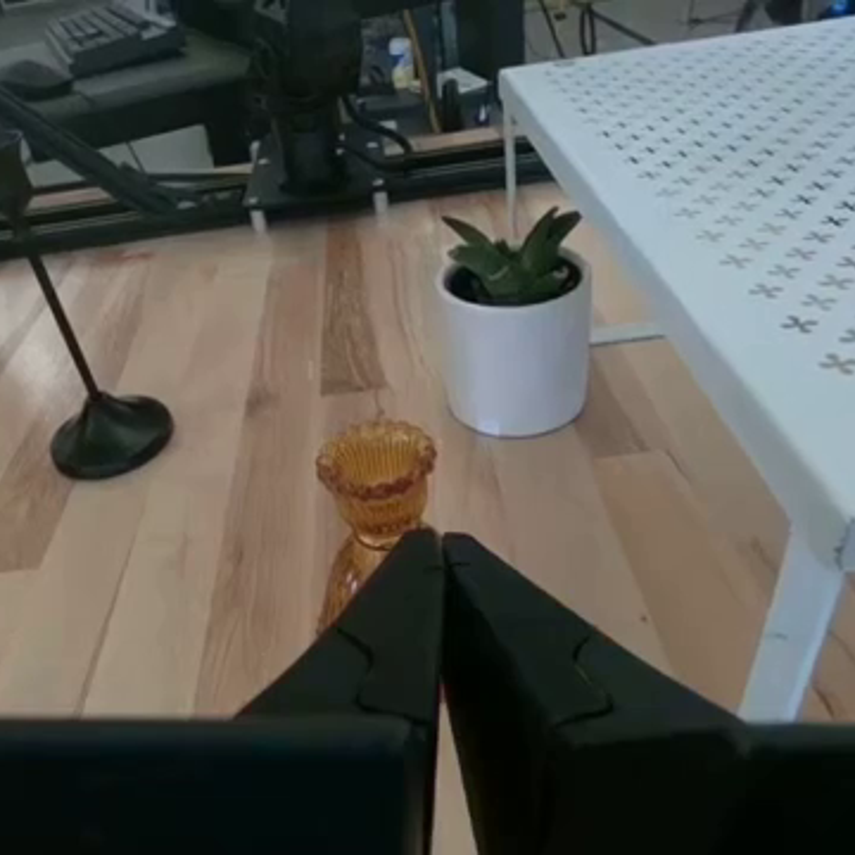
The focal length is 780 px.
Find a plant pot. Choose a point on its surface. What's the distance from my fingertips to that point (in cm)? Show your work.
Where the fingertips would meet: at (441, 564), depth ≈ 10.9 cm
Plant pot: at (516, 345), depth ≈ 35.6 cm
Forward = object depth - fingertip depth = 35.6 - 10.9 = 24.7 cm
Right of the fingertips ≈ 5.9 cm
Down from the fingertips ≈ -5.8 cm
Straight-line distance = sqrt(forward^2 + right^2 + down^2) = sqrt(24.7^2 + 5.9^2 + (-5.8)^2) = 26.0 cm
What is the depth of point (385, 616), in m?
0.077
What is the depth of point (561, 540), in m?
0.329
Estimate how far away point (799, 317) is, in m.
0.164
